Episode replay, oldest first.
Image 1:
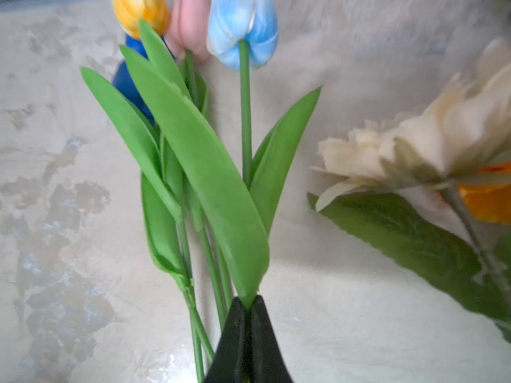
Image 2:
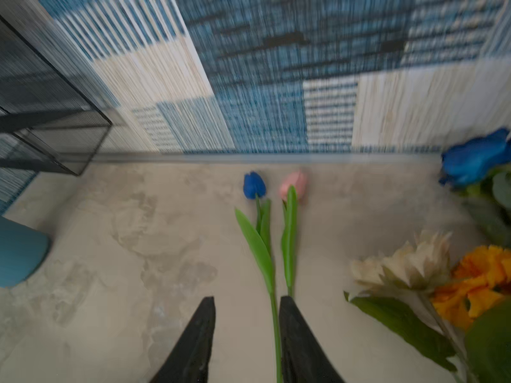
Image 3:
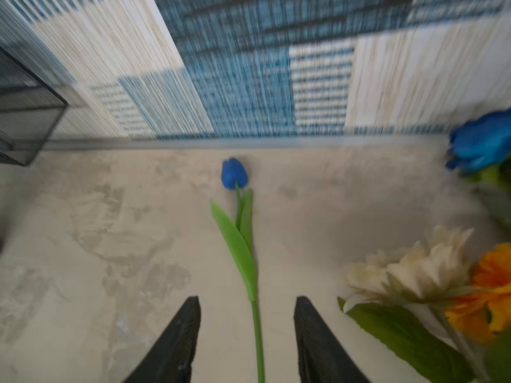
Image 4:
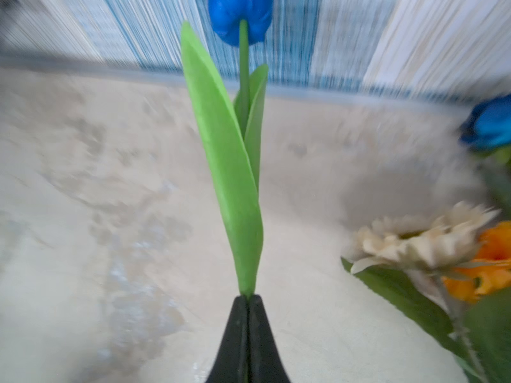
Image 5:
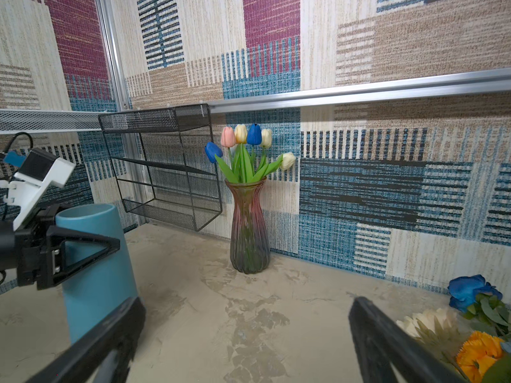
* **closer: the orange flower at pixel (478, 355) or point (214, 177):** orange flower at pixel (478, 355)
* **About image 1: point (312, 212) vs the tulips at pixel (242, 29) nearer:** tulips at pixel (242, 29)
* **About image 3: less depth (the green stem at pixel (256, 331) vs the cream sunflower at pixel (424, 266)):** cream sunflower
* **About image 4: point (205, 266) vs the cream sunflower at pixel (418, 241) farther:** point (205, 266)
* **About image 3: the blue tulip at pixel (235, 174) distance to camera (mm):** 272
